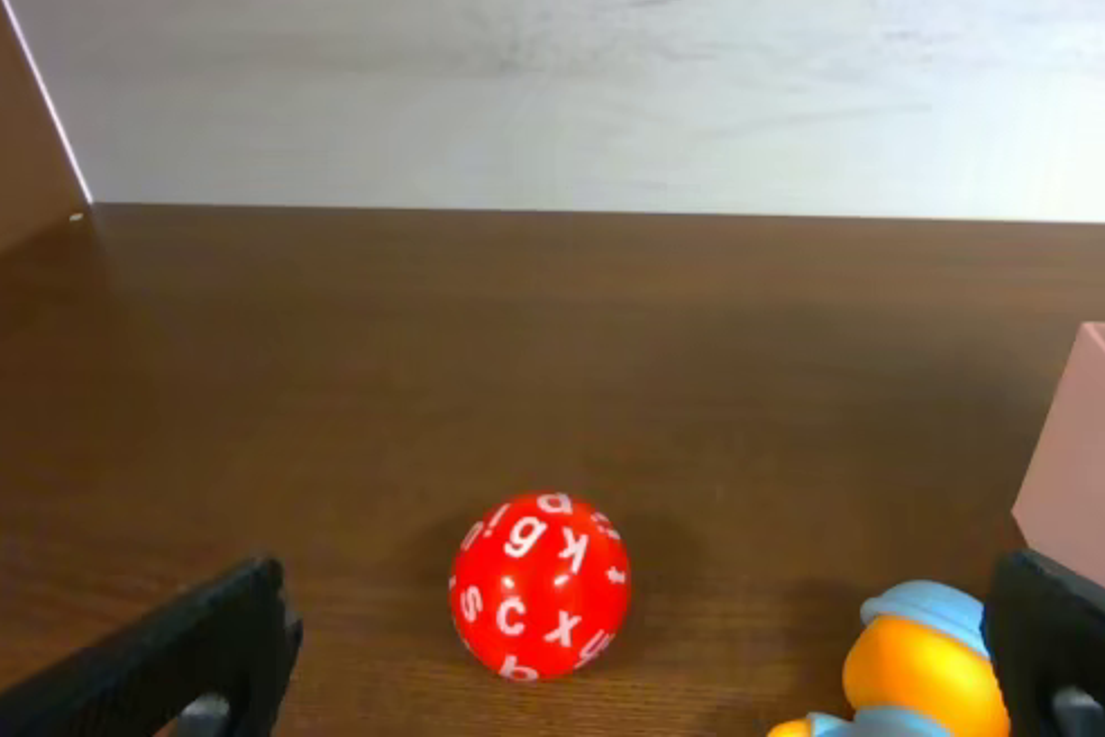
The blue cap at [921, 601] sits 23.6 centimeters from the camera.
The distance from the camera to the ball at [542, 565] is 23.9 centimeters.
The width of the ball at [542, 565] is 6.1 centimeters.
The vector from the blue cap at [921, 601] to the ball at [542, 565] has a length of 12.4 centimeters.
